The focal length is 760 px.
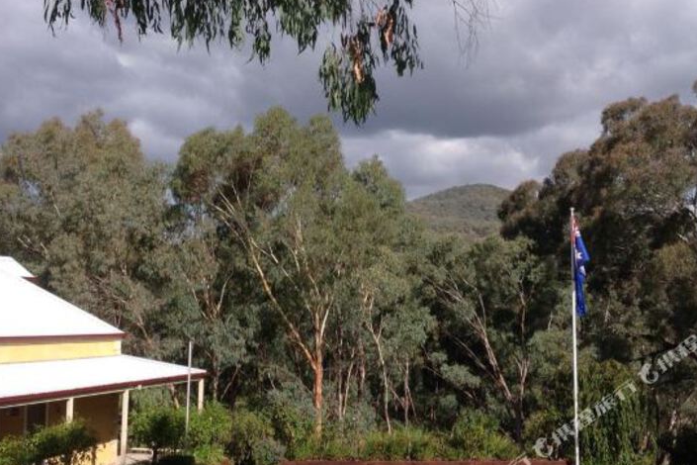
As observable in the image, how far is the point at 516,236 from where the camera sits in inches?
1195

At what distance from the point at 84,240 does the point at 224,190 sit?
6.17m

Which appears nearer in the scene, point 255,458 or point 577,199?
point 255,458

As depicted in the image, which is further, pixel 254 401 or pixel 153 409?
pixel 254 401

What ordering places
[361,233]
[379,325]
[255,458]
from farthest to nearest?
[379,325], [361,233], [255,458]

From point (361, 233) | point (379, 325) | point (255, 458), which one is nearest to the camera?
point (255, 458)

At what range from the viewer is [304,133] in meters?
26.4

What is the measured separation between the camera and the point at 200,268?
93.9 feet

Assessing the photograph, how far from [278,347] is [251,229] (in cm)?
503

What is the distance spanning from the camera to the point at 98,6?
693 centimetres

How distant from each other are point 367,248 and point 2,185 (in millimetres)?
18598

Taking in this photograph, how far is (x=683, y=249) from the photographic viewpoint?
768 inches

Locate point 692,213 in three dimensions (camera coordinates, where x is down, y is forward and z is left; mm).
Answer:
(-500, 19748, -8938)

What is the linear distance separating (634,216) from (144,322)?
18351 mm

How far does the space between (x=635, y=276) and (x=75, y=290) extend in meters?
19.6

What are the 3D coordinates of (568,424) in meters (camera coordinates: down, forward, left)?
(4.11, 16.26, -4.71)

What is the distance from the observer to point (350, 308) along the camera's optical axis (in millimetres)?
27644

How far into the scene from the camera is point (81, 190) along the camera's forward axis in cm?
2936

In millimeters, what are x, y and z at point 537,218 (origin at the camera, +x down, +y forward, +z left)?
(-574, 30485, -7570)

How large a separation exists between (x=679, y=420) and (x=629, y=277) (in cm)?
681

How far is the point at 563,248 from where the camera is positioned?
28.1m

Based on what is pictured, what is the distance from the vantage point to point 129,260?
29737 mm

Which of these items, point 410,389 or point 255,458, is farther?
point 410,389
